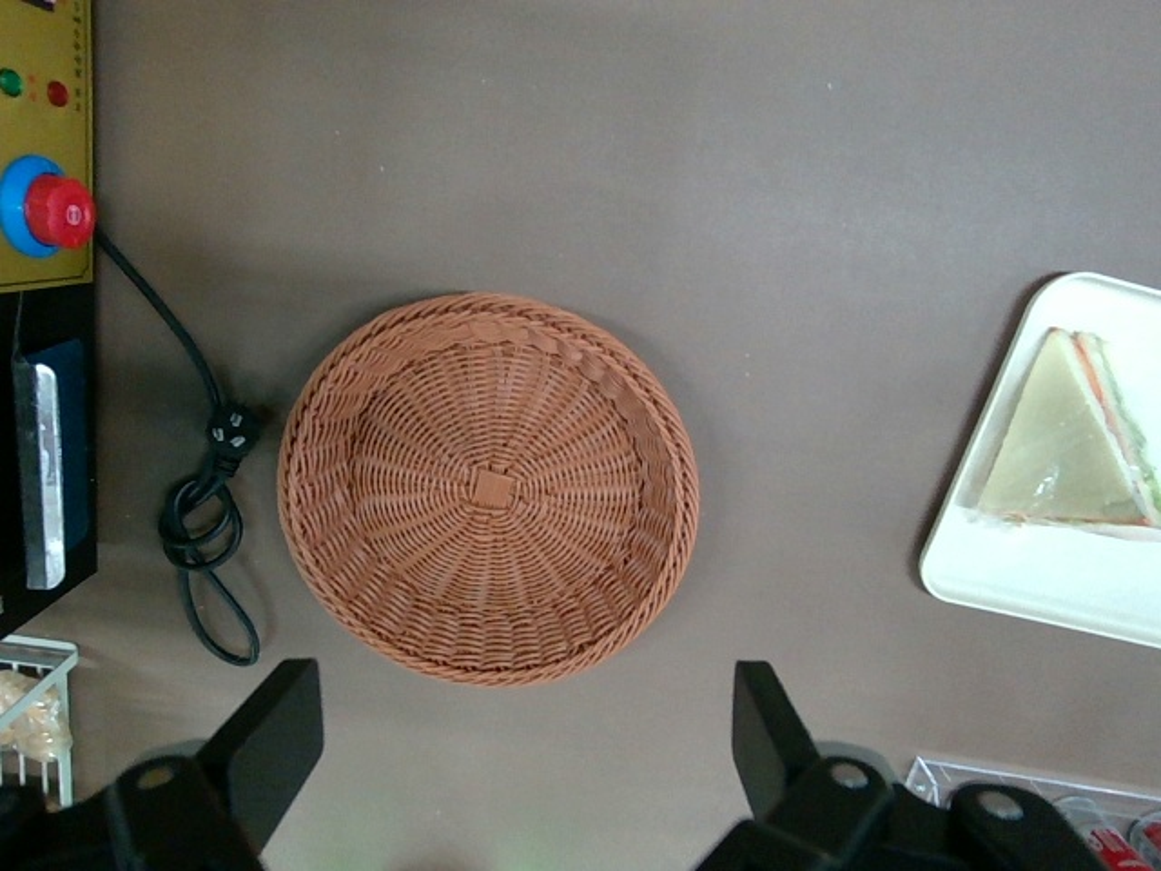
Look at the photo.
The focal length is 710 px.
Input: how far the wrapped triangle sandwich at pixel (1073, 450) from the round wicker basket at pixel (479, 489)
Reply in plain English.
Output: In the real scene, the wrapped triangle sandwich at pixel (1073, 450) and the round wicker basket at pixel (479, 489) are separated by 17.8 in, point to point.
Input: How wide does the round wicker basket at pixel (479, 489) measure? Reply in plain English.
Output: The width across the round wicker basket at pixel (479, 489) works out to 11.4 in.
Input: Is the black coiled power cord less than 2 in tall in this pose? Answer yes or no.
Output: Yes.
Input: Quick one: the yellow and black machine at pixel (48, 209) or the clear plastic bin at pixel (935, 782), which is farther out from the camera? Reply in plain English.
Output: Between the clear plastic bin at pixel (935, 782) and the yellow and black machine at pixel (48, 209), the more distant from the lens is the clear plastic bin.
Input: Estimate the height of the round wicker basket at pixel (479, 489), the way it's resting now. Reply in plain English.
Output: In this pose, the height of the round wicker basket at pixel (479, 489) is 2.3 in.
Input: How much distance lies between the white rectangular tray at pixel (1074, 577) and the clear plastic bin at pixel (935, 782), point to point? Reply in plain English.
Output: A string stretched from the white rectangular tray at pixel (1074, 577) to the clear plastic bin at pixel (935, 782) would measure 8.5 in.
